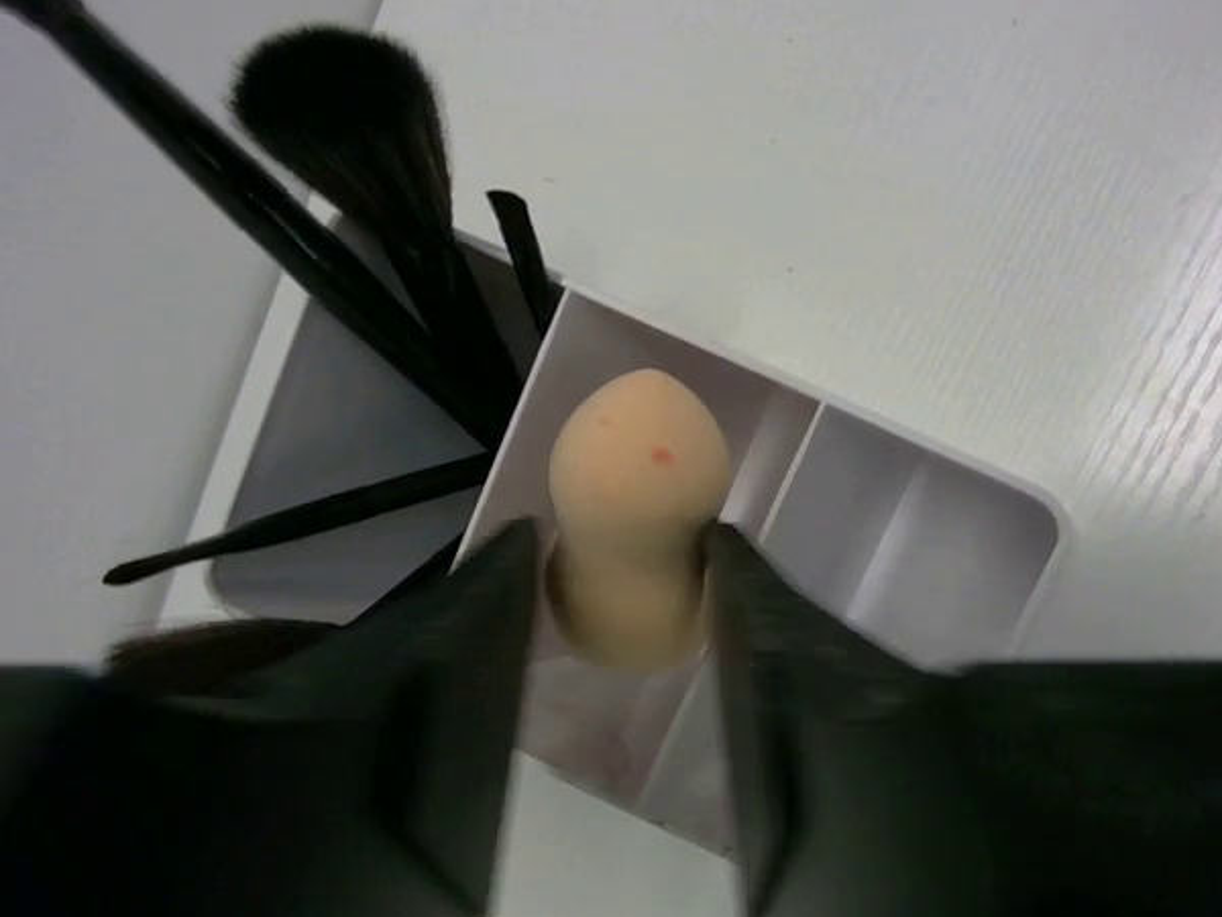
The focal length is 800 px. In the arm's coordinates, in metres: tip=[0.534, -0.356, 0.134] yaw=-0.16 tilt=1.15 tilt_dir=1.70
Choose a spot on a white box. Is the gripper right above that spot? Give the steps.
White box: at (958, 504)
Where the gripper would land: (623, 538)
Gap right in the image ≈ 0.038 m
Gap up in the image ≈ 0.013 m
Image right, in the arm's axes = (cos(yaw), sin(yaw)) = (cos(-0.16), sin(-0.16)) = (0.987, -0.159)
Image up, in the arm's axes = (-sin(yaw), cos(yaw)) = (0.159, 0.987)
Move = gap right × image right + gap up × image up = 0.038 × (0.987, -0.159) + 0.013 × (0.159, 0.987) = (0.040, 0.007) m
New position = tip + move = (0.534, -0.356) + (0.040, 0.007) = (0.574, -0.349) m
Distance to move = √(0.040² + 0.007²) = 0.041 m
Lined up (within 0.02 m)? 0.041 ≥ 0.02, so no
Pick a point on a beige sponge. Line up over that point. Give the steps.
Beige sponge: at (630, 479)
Where the gripper would land: (623, 538)
Gap right in the image ≈ 0.013 m
Gap up in the image ≈ 0.008 m
Image right, in the arm's axes = (cos(yaw), sin(yaw)) = (cos(-0.16), sin(-0.16)) = (0.987, -0.159)
Image up, in the arm's axes = (-sin(yaw), cos(yaw)) = (0.159, 0.987)
Move = gap right × image right + gap up × image up = 0.013 × (0.987, -0.159) + 0.008 × (0.159, 0.987) = (0.014, 0.006) m
New position = tip + move = (0.534, -0.356) + (0.014, 0.006) = (0.548, -0.350) m
Distance to move = √(0.014² + 0.006²) = 0.015 m
Lined up before the move (within 0.02 m)? 0.015 < 0.02, so yes
